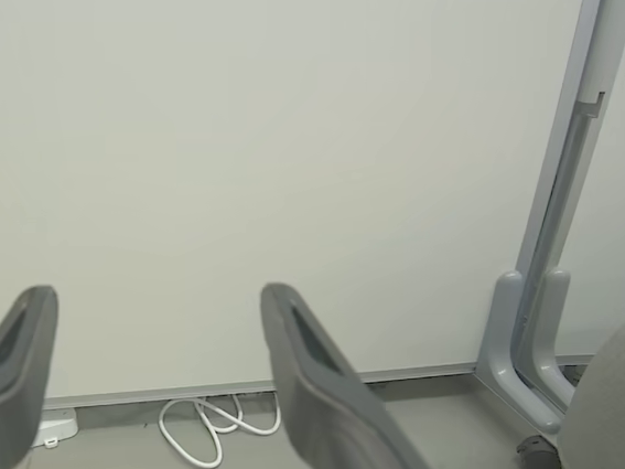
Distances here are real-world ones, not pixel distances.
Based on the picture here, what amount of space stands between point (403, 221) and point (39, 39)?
0.53 m

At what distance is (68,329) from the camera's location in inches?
27.38

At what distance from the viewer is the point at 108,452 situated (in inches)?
29.56

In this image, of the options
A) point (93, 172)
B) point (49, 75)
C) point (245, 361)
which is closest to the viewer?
point (49, 75)

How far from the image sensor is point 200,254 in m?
0.72

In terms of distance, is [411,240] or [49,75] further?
[411,240]

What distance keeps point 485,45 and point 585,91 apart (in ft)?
0.57

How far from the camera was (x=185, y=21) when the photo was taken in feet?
2.02

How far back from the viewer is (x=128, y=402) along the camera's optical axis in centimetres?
77.2

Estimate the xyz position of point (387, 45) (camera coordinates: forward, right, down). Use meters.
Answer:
(0.708, 0.087, -0.229)

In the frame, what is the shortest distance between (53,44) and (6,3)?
6.5 centimetres

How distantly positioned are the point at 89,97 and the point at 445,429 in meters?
0.73

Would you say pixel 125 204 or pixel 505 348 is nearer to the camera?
pixel 125 204

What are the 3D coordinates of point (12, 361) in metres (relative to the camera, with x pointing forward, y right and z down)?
(0.077, -0.047, 0.020)

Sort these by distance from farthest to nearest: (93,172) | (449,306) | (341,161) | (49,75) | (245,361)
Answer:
(449,306)
(245,361)
(341,161)
(93,172)
(49,75)

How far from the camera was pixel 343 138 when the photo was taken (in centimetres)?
73.3

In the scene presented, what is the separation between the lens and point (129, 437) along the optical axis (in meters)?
0.78

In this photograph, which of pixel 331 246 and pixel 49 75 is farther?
pixel 331 246

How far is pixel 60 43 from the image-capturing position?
57.2 centimetres

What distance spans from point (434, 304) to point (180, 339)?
0.39m

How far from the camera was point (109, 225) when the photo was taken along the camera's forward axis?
666 millimetres

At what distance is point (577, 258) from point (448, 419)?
317mm

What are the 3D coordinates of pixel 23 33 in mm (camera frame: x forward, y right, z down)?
(555, -318, -229)
